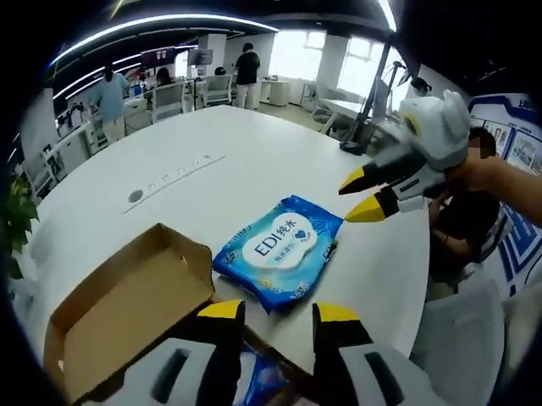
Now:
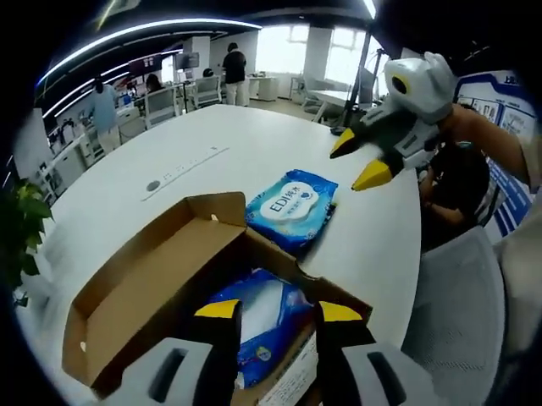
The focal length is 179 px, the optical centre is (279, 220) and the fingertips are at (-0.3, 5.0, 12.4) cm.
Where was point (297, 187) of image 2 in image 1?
[292, 221]
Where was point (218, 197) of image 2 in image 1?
[186, 242]
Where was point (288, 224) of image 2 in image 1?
[274, 274]
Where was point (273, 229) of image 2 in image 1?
[254, 282]
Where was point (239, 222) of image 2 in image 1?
[206, 279]
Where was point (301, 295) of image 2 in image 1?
[277, 372]
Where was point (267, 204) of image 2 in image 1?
[252, 243]
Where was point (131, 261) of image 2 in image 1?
[103, 288]
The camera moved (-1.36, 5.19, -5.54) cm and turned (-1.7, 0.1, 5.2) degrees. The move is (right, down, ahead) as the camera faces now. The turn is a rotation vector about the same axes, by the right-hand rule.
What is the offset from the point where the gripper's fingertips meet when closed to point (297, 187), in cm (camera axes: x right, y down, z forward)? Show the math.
Same point in image 1: (292, 221)
Lens distortion: small
Without the rotation = (292, 221) rotated by (1.7, -0.1, -5.2) degrees = (291, 215)
Parallax in y = 215 - 187 = 28 px
Pixels from centre = 215 - 220 = -5 px
Depth = (focal length * move down - pixels from centre * move ahead) / parallax = (179 * 5.19 - (-5) * (-5.54)) / 28 = (929.01 - 27.7) / 28 = 901.31 / 28 = 32.2 cm
Right of the camera ~ 3.4 cm
Down from the camera ~ -6.1 cm
Offset = (right, down, depth) - fingertips = (3.4, -6.1, 32.2) - (-0.3, 5.0, 12.4) = (3.7, -11.1, 19.8) cm
Would closing now pinch that exact spot? no
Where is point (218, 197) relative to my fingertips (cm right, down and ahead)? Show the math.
Same point in image 1: (186, 242)
Lens distortion: too large to triangulate
Depth by eye ~ 21.3 cm
Right of the camera ~ -7.6 cm
Down from the camera ~ -2.9 cm
Offset = (right, down, depth) - fingertips = (-7.6, -2.9, 21.3) - (-0.3, 5.0, 12.4) = (-7.3, -7.9, 8.9) cm
Would closing now pinch that exact spot? no
